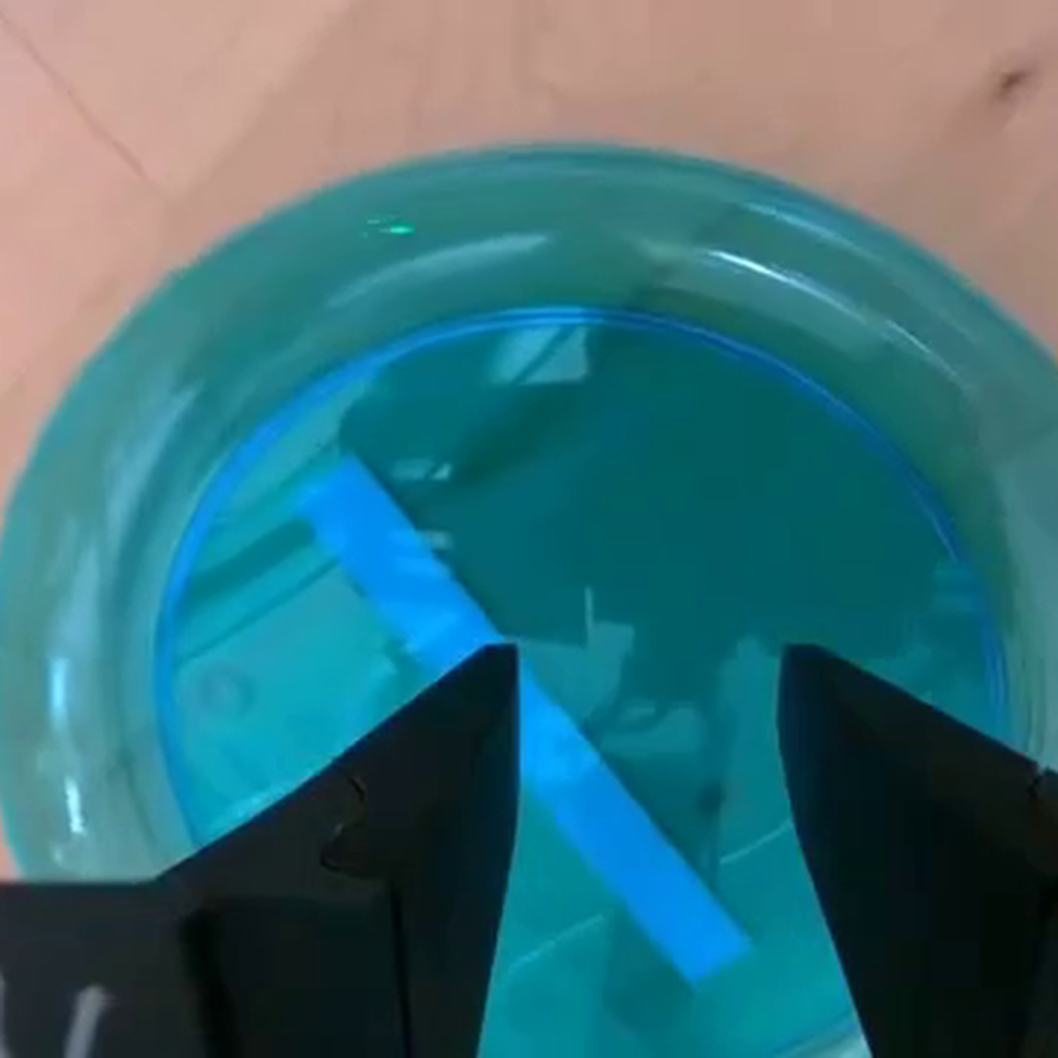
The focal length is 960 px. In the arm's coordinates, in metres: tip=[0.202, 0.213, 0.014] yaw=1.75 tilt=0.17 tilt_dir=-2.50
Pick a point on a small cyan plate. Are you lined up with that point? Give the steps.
Small cyan plate: at (586, 501)
Spot straight below the gripper: (650, 647)
Offset right in the image ≈ -0.008 m
Offset up in the image ≈ 0.021 m
Image right, in the arm's axes = (cos(yaw), sin(yaw)) = (cos(1.75), sin(1.75)) = (-0.178, 0.984)
Image up, in the arm's axes = (-sin(yaw), cos(yaw)) = (-0.984, -0.178)
Move = offset right × image right + offset up × image up = -0.008 × (-0.178, 0.984) + 0.021 × (-0.984, -0.178) = (-0.019, -0.012) m
Goal = tip + move = (0.202, 0.213) + (-0.019, -0.012) = (0.183, 0.201) m
Distance to move = √((-0.019)² + (-0.012)²) = 0.022 m
Lined up (within 0.02 m)? 0.022 ≥ 0.02, so no
